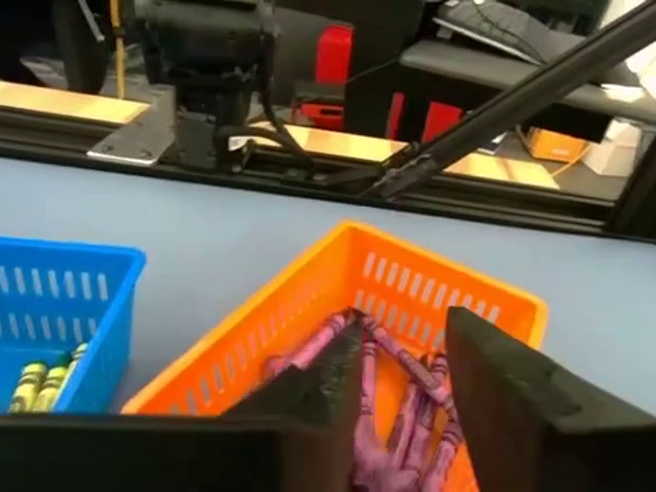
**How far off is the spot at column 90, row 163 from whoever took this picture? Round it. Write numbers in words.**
thirty-five centimetres

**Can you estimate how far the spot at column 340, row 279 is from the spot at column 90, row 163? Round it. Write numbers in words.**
twenty-three centimetres

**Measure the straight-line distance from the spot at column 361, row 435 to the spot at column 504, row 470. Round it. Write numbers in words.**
twelve centimetres

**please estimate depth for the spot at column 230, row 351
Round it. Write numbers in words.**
eighteen centimetres

